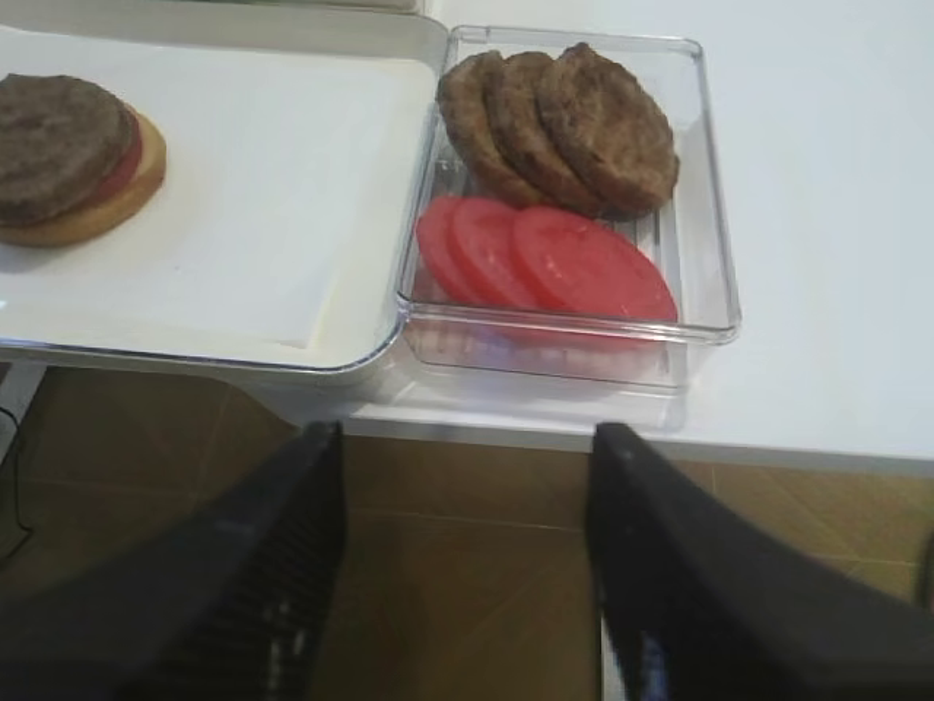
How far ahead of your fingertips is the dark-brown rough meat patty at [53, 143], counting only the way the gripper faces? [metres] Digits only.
0.239
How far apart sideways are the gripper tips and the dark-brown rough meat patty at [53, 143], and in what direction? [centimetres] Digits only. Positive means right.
-19.2
